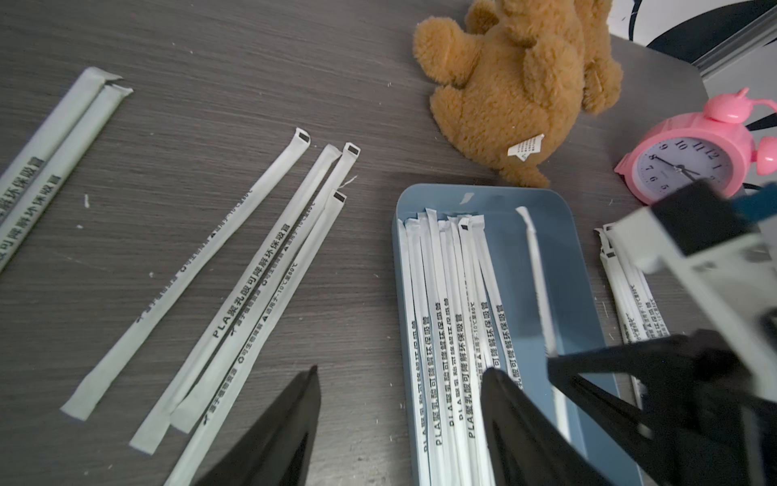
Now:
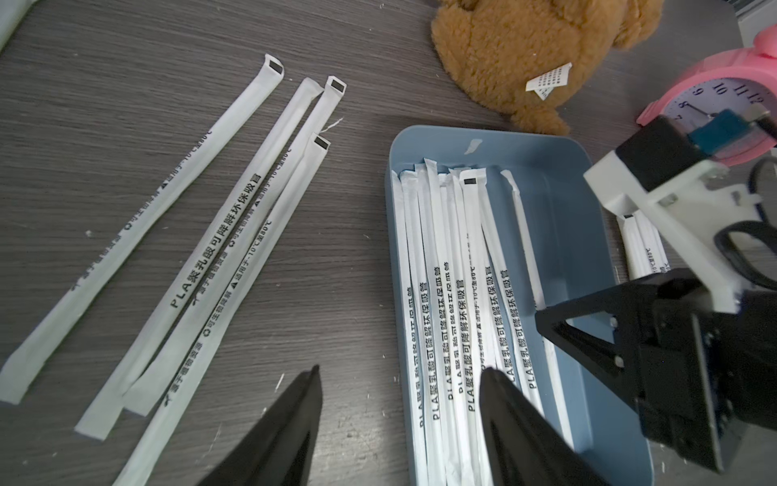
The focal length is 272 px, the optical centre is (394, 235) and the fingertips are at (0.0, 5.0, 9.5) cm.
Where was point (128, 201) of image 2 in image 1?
[183, 247]
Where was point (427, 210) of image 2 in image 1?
[429, 253]
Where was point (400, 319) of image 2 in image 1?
[405, 350]
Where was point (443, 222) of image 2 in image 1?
[442, 262]
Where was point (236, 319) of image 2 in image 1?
[265, 348]
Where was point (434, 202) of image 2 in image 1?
[434, 245]
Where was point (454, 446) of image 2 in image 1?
[456, 472]
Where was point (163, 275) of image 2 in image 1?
[208, 310]
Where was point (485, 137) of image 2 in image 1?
[476, 190]
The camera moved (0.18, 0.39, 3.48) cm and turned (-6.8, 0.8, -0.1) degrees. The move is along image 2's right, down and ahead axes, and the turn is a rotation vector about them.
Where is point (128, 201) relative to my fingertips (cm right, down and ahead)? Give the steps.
In image 1: (183, 247)
Lens distortion: small
With the camera's turn undone = (183, 247) rotated by (6.8, -0.8, 0.1) degrees = (176, 214)
Shift in x = 176 - 128 = 48 px
Pixels from centre = 176 - 394 = -218 px
Depth = (focal length · move right - pixels from centre · move ahead) / shift = (272 · 0.18 - (-218) · 3.48) / 48 = (48.96 - (-758.64)) / 48 = 807.6 / 48 = 16.8 cm
Right of the camera = (x - centre x) · depth / focal length = (128 - 394) · 16.8 / 272 = -16.4 cm
Down from the camera = (y - centre y) · depth / focal length = (201 - 235) · 16.8 / 272 = -2.1 cm
Offset = (right, down, depth) - fingertips = (-16.4, -2.1, 16.8) - (0.0, 5.0, 9.5) = (-16.4, -7.1, 7.3) cm
Between the fingers? no
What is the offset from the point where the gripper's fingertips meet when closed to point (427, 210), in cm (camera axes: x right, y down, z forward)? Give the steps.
In image 1: (429, 253)
Lens distortion: small, but non-square pixels can throw off triangulation
Estimated depth ≈ 21.4 cm
Right of the camera ≈ 2.6 cm
Down from the camera ≈ -1.8 cm
Offset = (right, down, depth) - fingertips = (2.6, -1.8, 21.4) - (0.0, 5.0, 9.5) = (2.6, -6.8, 11.9) cm
Between the fingers? no
